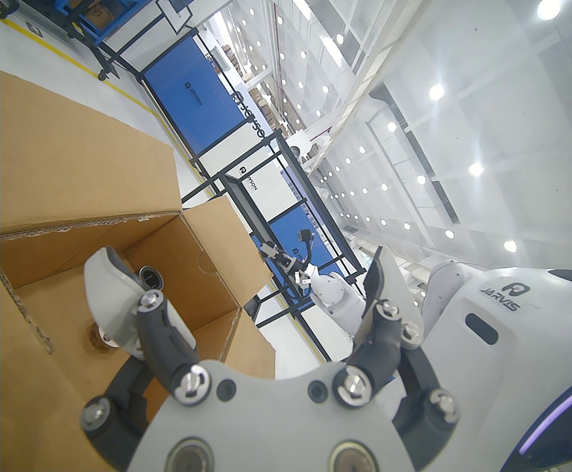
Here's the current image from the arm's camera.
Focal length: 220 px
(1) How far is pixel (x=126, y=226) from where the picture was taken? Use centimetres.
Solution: Roughly 30.3 cm.
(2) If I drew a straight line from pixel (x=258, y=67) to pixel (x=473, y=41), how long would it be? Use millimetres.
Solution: About 4741 mm.
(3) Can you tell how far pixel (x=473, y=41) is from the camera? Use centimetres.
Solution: Close to 297.8 cm.
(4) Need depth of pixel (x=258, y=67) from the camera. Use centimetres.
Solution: I'd estimate 567.1 cm.
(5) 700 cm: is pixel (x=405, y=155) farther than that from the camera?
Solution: no
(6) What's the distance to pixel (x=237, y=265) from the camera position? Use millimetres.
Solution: The depth is 469 mm.
